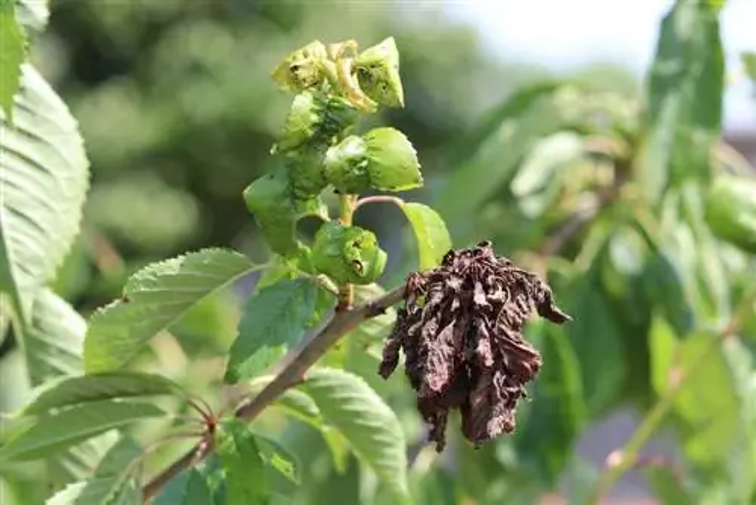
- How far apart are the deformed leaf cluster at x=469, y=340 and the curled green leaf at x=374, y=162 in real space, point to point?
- 7.4 cm
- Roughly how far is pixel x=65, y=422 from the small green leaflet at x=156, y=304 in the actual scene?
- 5.5 cm
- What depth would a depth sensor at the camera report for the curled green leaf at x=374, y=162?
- 81.0 cm
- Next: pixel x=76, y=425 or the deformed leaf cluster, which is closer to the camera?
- the deformed leaf cluster
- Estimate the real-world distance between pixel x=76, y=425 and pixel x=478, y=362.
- 19.4 cm
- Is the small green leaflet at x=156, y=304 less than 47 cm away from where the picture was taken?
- no
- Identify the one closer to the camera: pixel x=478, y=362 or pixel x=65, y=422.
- pixel x=478, y=362
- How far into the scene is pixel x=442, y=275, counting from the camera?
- 78.1 cm
